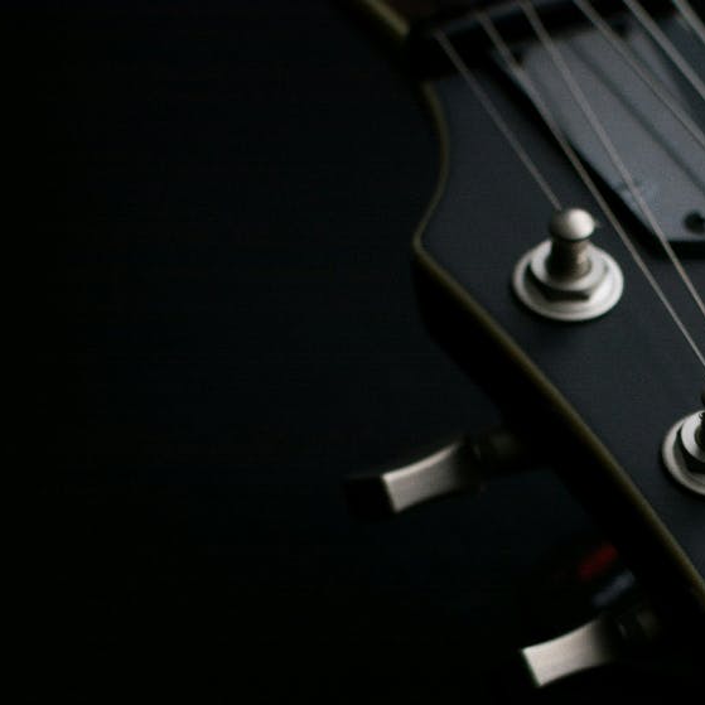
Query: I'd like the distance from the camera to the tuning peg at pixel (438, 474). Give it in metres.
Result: 0.367 m
